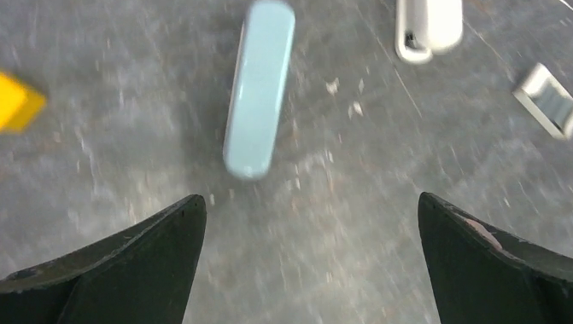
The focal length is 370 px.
How far into the scene is the surface at (215, 164), counting from the camera (centimetres)? Reply in plain English.
=> Relative to the camera, the surface at (215, 164) sits at a depth of 25.7 centimetres.
How far is the surface at (195, 204) to the surface at (215, 164) (centimetres)? Reply in plain English.
=> A straight line from the surface at (195, 204) to the surface at (215, 164) would be 11.9 centimetres long.
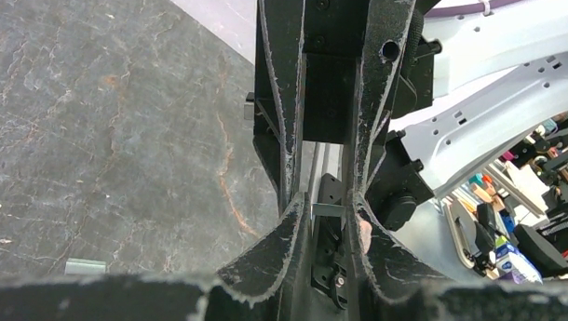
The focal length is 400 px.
How far into the scene is the surface at (157, 23), counting from the camera (centimetres)? Reply in plain English.
=> Relative to the camera, the surface at (157, 23) sits at a depth of 58.5 centimetres.
How far is the surface at (395, 132) to the surface at (287, 308) (centimetres)? Reply in plain English.
=> A straight line from the surface at (395, 132) to the surface at (287, 308) would be 39.9 centimetres long.
